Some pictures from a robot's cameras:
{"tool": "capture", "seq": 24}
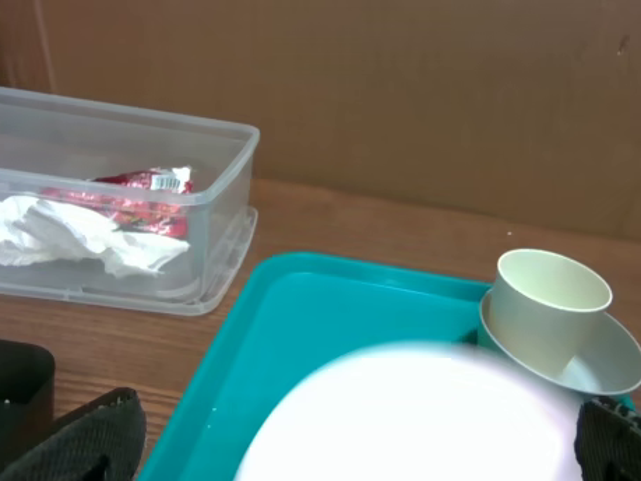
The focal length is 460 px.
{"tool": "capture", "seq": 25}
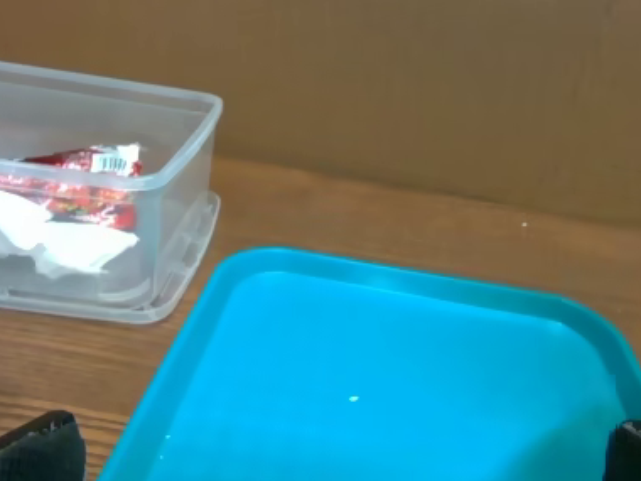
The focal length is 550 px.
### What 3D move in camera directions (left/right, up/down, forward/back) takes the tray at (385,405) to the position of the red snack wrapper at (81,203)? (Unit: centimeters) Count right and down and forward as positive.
-17.8, -12.0, -0.7

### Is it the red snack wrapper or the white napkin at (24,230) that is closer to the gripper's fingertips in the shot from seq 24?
red snack wrapper

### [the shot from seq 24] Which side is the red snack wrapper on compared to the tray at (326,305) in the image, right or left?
left

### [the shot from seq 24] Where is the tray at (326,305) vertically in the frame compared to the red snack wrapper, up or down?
down

